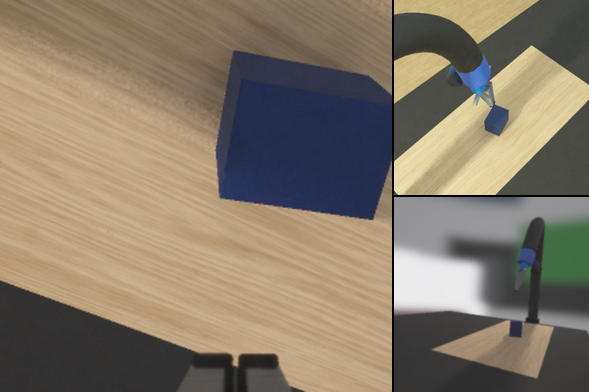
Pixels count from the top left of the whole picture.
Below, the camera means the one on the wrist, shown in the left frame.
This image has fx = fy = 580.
the spot at pixel (149, 366) distance from viewpoint: 13 in
farther from lens, the spot at pixel (227, 58) or the block at (306, 137): the spot at pixel (227, 58)
depth of the spot at pixel (315, 44): 10 in
closer: the spot at pixel (236, 193) or the spot at pixel (159, 141): the spot at pixel (236, 193)
